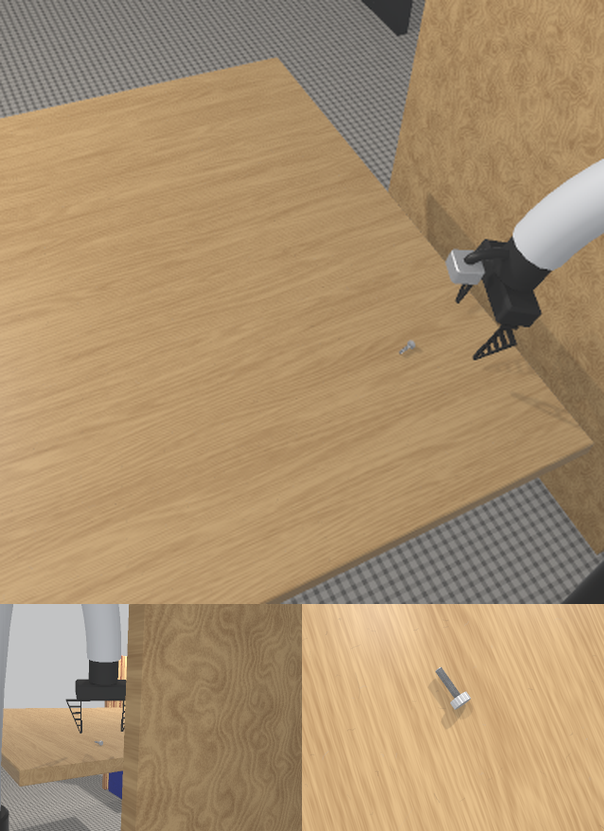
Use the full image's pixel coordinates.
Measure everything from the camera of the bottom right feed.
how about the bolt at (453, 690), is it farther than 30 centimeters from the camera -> no
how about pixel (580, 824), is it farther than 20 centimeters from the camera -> no
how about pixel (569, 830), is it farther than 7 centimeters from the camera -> yes
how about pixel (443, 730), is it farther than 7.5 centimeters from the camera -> yes
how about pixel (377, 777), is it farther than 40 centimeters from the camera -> no
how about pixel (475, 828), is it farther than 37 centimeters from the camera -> no
